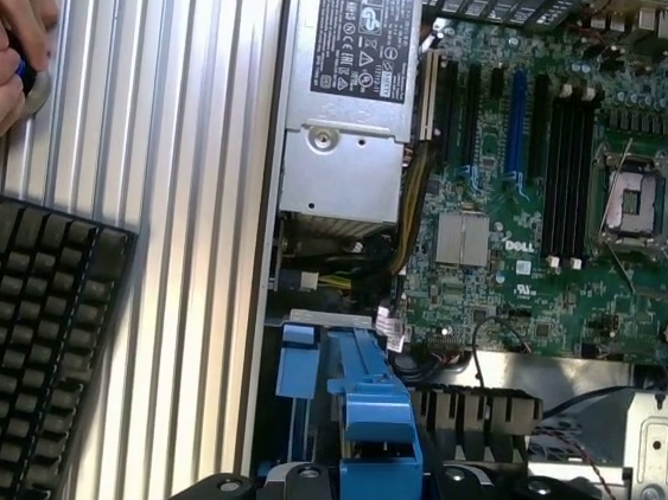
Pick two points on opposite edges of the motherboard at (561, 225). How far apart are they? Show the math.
Actual size ≈ 28.9 cm
Edges: (554, 355), (572, 27)
Size in pixels = √((572 − 554)² + (355 − 27)²) = 328 px
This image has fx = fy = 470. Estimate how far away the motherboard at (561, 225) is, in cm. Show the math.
Distance = focal length × actual size / size in pixels = 470 × 28.9 / 328 = 41.4 cm
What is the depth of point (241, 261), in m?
0.40
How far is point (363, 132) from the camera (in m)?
0.24
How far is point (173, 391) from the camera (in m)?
0.40
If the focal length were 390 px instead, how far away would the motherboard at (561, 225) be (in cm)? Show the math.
Distance = focal length × actual size / size in pixels = 390 × 28.9 / 328 = 34.4 cm
